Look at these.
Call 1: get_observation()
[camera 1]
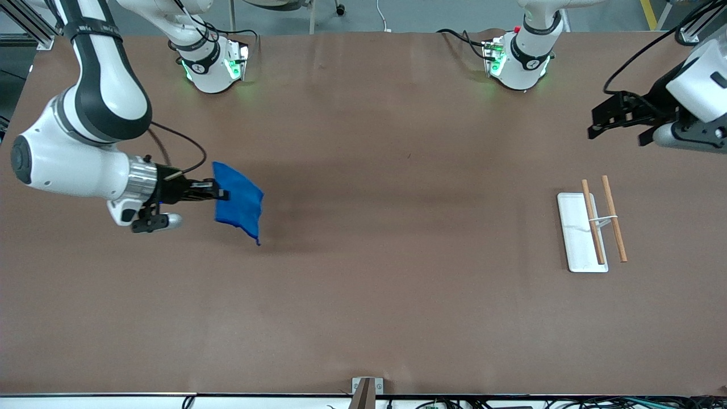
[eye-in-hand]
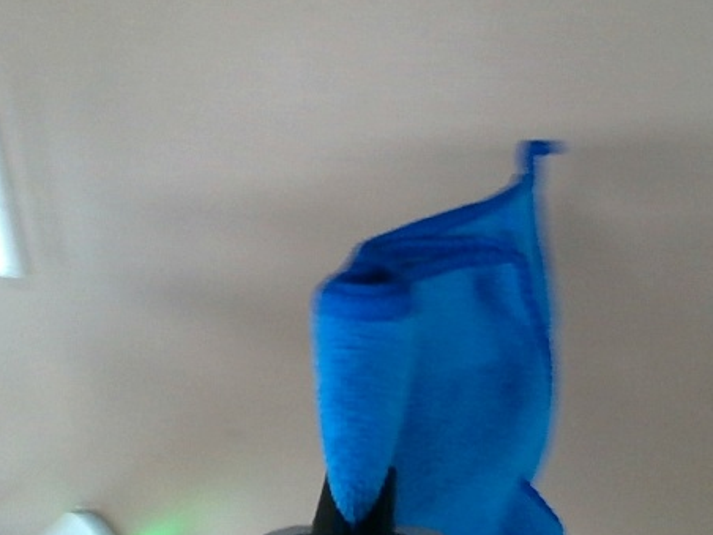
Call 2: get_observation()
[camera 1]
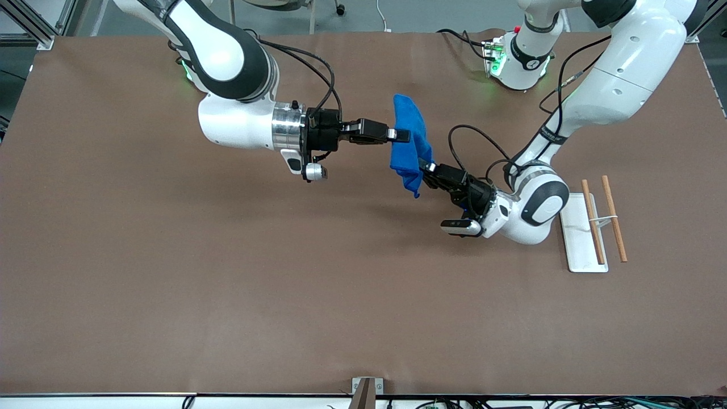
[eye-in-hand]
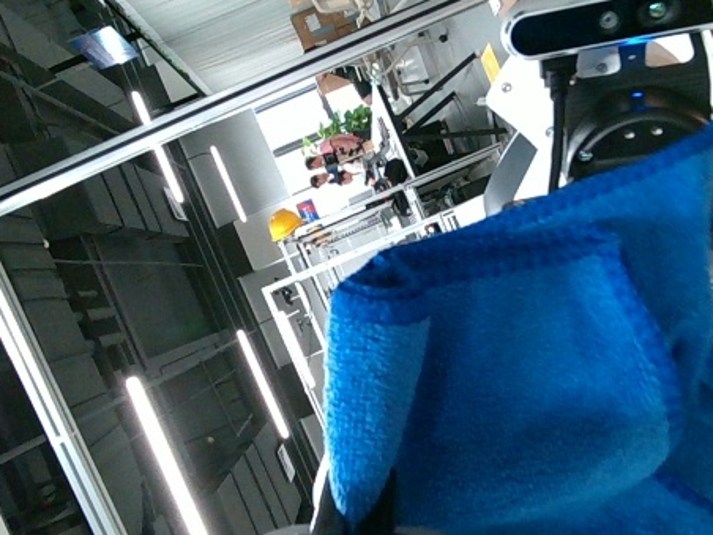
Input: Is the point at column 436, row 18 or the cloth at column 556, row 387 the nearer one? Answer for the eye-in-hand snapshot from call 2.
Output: The cloth at column 556, row 387
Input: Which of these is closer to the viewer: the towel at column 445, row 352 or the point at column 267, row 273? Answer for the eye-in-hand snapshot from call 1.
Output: The towel at column 445, row 352
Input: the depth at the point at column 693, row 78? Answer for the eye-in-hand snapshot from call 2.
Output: 25.5 cm
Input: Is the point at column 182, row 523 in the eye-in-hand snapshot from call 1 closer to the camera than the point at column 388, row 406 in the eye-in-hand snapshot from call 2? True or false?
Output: False
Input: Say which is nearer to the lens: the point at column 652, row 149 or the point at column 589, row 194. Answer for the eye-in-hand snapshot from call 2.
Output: The point at column 589, row 194
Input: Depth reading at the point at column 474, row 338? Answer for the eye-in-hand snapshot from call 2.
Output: 15.0 cm
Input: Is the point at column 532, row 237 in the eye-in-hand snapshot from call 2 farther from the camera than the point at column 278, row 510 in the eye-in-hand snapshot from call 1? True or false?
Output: False
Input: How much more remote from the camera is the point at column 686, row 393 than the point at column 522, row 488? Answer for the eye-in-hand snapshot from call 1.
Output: 20.3 cm
